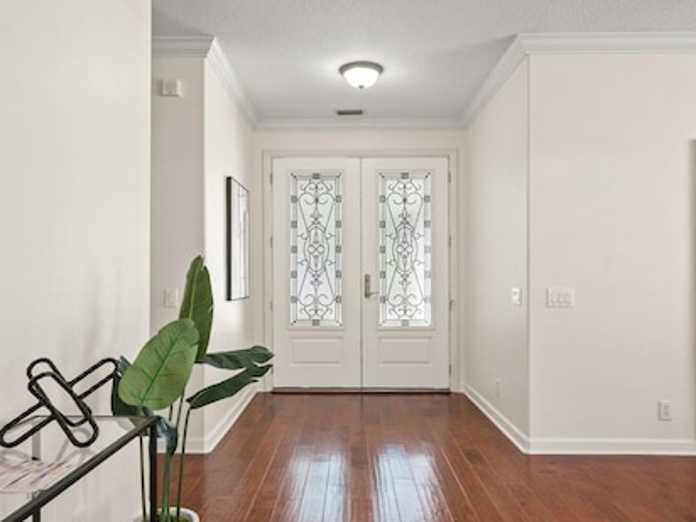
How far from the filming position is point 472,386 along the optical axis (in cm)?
565

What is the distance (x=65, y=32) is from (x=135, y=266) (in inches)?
39.9

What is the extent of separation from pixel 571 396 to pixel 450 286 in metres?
2.24

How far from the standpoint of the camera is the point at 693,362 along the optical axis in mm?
3831

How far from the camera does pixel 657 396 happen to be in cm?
385

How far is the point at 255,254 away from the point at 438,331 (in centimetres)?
207

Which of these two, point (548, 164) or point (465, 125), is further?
point (465, 125)

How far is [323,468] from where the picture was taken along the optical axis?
3.55 m

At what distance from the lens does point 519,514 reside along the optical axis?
9.42ft

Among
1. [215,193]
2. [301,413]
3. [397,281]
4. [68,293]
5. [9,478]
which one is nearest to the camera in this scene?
[9,478]

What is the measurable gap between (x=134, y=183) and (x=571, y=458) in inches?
126

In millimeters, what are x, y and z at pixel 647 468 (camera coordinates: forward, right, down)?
(3562, 1896, 1316)

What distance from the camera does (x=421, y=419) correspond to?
15.8 ft

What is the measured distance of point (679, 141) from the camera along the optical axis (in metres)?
3.90

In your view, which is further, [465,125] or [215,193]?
[465,125]

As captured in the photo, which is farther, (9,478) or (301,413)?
(301,413)

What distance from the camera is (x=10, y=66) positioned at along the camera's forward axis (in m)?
1.67

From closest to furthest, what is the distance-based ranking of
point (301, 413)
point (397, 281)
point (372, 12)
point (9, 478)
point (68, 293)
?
point (9, 478), point (68, 293), point (372, 12), point (301, 413), point (397, 281)

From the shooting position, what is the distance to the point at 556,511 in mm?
2915

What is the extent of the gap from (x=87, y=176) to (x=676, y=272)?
3.64m

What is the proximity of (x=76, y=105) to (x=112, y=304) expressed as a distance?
2.60 feet

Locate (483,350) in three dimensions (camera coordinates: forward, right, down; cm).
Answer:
(520, 125, 83)

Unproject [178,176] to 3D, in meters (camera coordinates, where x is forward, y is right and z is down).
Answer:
(3.93, -1.17, -0.58)
